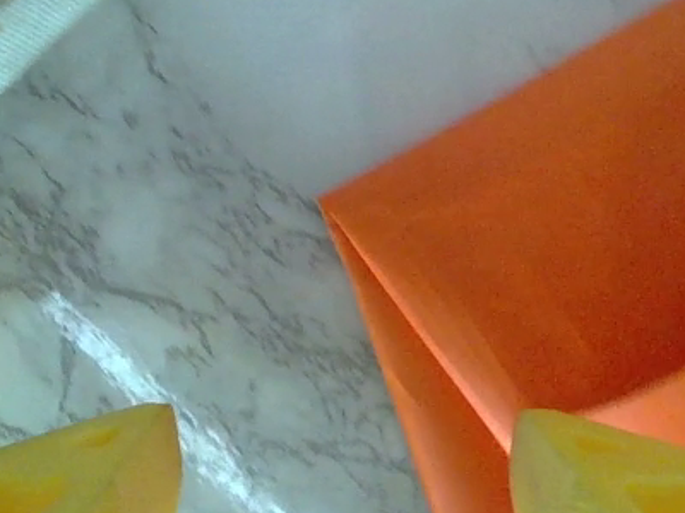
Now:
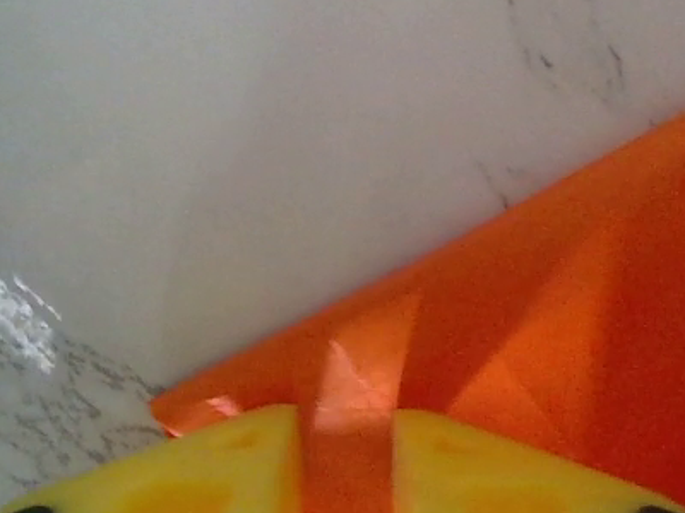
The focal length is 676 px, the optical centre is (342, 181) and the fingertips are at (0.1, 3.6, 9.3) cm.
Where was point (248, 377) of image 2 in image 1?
[371, 193]
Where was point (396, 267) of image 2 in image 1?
[471, 117]
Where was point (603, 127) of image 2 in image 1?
[611, 18]
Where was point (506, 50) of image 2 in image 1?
out of view
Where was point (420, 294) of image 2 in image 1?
[489, 138]
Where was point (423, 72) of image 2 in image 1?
out of view
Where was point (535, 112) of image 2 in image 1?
[563, 8]
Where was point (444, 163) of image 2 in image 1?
[502, 44]
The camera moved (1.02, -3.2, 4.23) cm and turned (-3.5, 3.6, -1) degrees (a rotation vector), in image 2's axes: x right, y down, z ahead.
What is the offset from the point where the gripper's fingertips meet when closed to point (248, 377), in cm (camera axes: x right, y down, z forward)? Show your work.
Same point in image 1: (371, 193)
Lens distortion: small
Without the rotation = (371, 193) rotated by (3.5, -3.6, 1) degrees = (329, 152)
Disparity in y = 152 - 377 = -225 px
Pixels from centre = 152 - 181 = -29 px
Depth = (focal length · move down - pixels from centre · move ahead) / disparity = (676 · (-3.2) - (-29) · 4.23) / (-225) = (-2163.2 - (-122.67)) / (-225) = -2040.53 / (-225) = 9.1 cm
Right of the camera = (x - centre x) · depth / focal length = (248 - 342) · 9.1 / 676 = -1.3 cm
Down from the camera = (y - centre y) · depth / focal length = (377 - 181) · 9.1 / 676 = 2.6 cm
Offset = (right, down, depth) - fingertips = (-1.3, 2.6, 9.1) - (0.1, 3.6, 9.3) = (-1.4, -1.0, -0.2) cm
Would closing now pinch that exact spot? yes
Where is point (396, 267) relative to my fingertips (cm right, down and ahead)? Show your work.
Same point in image 1: (471, 117)
Lens distortion: small
Without the rotation = (471, 117) rotated by (3.5, -3.6, 1) degrees = (430, 78)
Disparity in y = 78 - 267 = -189 px
Pixels from centre = 78 - 181 = -103 px
Depth = (focal length · move down - pixels from centre · move ahead) / disparity = (676 · (-3.2) - (-103) · 4.23) / (-189) = (-2163.2 - (-435.69)) / (-189) = -1727.51 / (-189) = 9.1 cm
Right of the camera = (x - centre x) · depth / focal length = (396 - 342) · 9.1 / 676 = 0.7 cm
Down from the camera = (y - centre y) · depth / focal length = (267 - 181) · 9.1 / 676 = 1.2 cm
Offset = (right, down, depth) - fingertips = (0.7, 1.2, 9.1) - (0.1, 3.6, 9.3) = (0.6, -2.4, -0.2) cm
Would closing now pinch that exact spot? no
